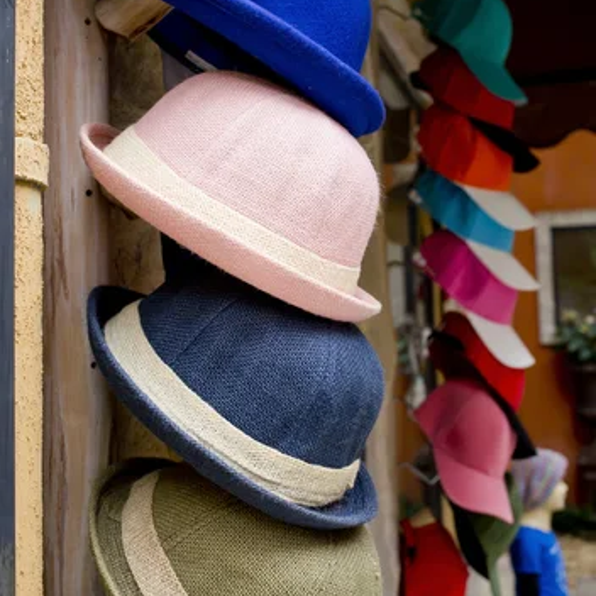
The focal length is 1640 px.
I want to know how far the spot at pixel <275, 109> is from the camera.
1.31 metres.
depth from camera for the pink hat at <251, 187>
1.27 metres.
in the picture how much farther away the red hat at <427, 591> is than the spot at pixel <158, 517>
1.30 metres.
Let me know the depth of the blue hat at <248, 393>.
1.25 metres.
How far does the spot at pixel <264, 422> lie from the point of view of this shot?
1.25 metres.
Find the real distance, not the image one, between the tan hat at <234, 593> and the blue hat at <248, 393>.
0.15 metres.
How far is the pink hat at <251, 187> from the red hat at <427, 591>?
1.49 metres.
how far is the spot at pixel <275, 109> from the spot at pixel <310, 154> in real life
0.05 metres.
